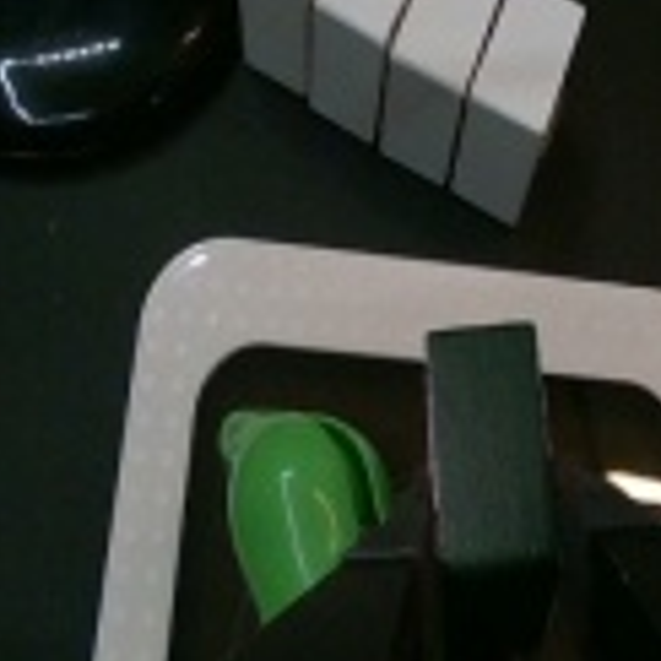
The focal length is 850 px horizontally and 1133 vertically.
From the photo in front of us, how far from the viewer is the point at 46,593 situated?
0.792ft

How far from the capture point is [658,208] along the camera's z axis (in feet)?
0.941

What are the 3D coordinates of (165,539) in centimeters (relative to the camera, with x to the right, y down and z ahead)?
(-3.8, 3.7, 21.0)

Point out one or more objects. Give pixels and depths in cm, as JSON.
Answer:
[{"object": "white-rimmed stove", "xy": [327, 311], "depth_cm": 22.9}]

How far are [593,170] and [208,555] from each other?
0.168m

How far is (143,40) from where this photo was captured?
29.2 centimetres

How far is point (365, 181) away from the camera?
0.287 meters

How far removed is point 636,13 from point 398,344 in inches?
6.48

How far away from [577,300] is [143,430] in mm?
116

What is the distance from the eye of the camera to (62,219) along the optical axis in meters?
0.280

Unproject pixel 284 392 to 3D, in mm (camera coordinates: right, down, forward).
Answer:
(-11, 12, 224)

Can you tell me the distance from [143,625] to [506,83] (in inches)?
5.98

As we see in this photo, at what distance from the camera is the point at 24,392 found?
261mm

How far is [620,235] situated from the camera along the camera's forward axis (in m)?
0.283

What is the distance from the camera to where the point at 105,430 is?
10.13 inches
